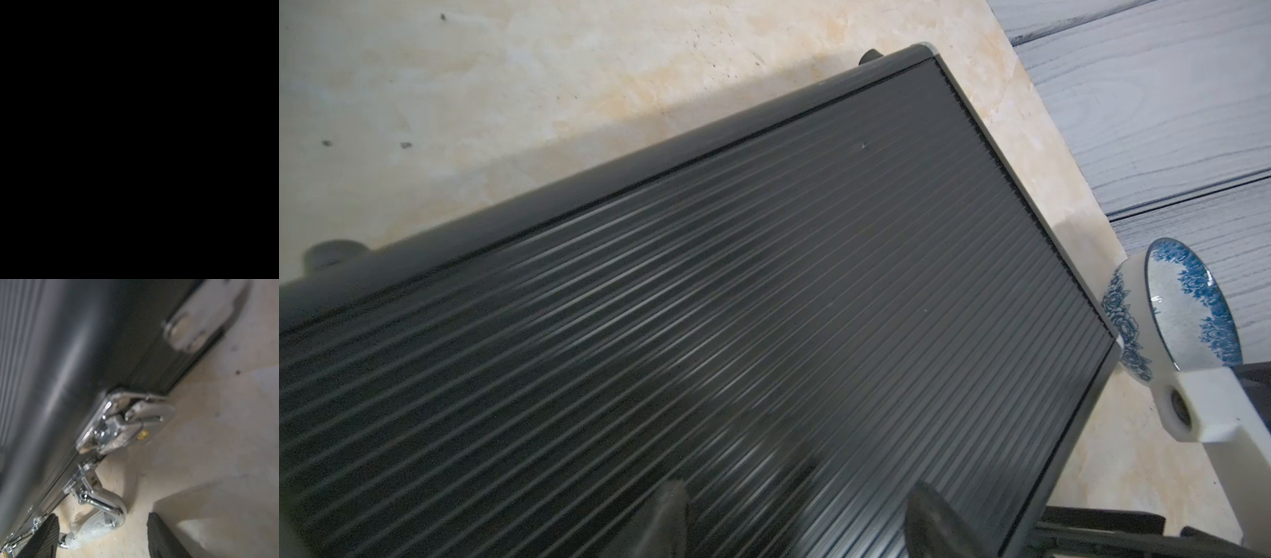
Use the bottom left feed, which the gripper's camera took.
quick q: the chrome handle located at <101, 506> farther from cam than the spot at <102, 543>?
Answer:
No.
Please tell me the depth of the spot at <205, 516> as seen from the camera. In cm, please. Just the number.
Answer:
7.9
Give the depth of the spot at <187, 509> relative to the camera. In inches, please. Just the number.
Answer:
3.3
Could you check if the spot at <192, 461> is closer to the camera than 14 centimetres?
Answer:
Yes.
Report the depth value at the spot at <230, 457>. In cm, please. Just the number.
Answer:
7.3
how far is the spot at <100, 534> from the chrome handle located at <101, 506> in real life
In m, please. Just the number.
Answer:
0.038
